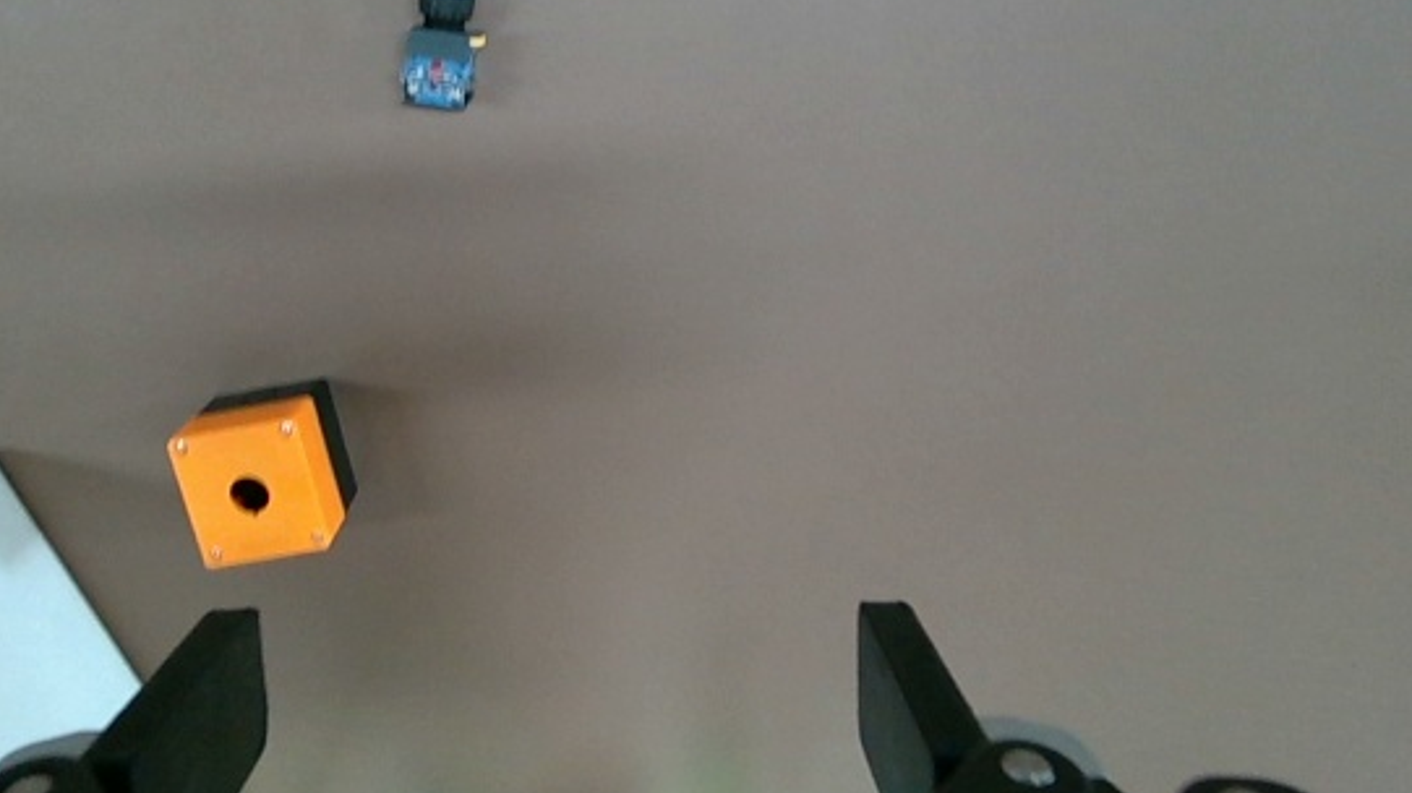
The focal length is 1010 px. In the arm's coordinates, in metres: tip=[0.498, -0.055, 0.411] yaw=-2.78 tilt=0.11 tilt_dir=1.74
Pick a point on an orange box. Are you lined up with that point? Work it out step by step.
Orange box: at (264, 473)
Spot straight below the gripper: (615, 195)
Error right in the image ≈ -0.189 m
Error up in the image ≈ -0.138 m
Image right, in the arm's axes = (cos(yaw), sin(yaw)) = (cos(-2.78), sin(-2.78)) = (-0.935, -0.354)
Image up, in the arm's axes = (-sin(yaw), cos(yaw)) = (0.354, -0.935)
Move = error right × image right + error up × image up = -0.189 × (-0.935, -0.354) + (-0.138) × (0.354, -0.935) = (0.128, 0.196) m
Target = tip + move = (0.498, -0.055) + (0.128, 0.196) = (0.626, 0.141) m
Length of the move = √(0.128² + 0.196²) = 0.234 m
Lined up (within 0.02 m)? 0.234 ≥ 0.02, so no
